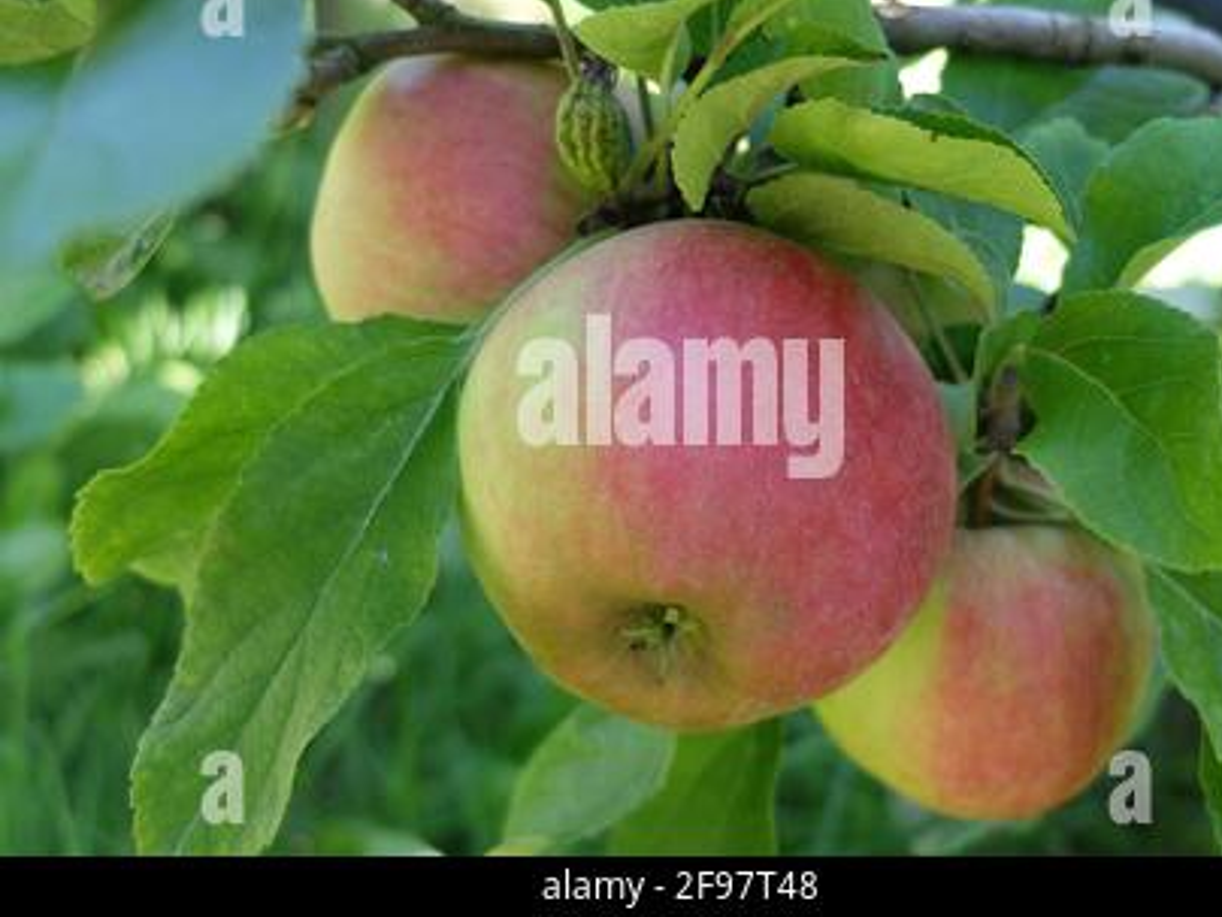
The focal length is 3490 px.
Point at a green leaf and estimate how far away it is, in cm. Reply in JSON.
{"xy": [303, 588], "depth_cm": 51.9}
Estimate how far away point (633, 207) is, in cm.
53.8
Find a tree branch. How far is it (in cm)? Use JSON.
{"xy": [896, 22], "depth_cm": 60.2}
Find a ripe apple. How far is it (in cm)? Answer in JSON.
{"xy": [697, 512], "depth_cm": 48.9}
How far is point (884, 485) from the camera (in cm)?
50.0
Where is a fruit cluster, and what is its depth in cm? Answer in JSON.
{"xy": [727, 512], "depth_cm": 49.1}
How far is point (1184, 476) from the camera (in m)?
0.50
